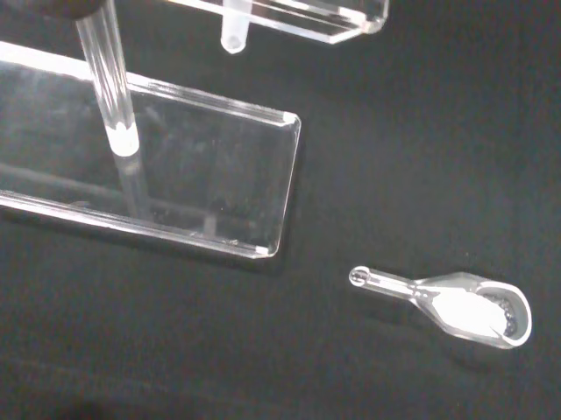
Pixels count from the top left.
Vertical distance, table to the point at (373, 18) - 186 millimetres
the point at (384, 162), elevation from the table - 0 millimetres
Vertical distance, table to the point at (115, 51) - 100 millimetres
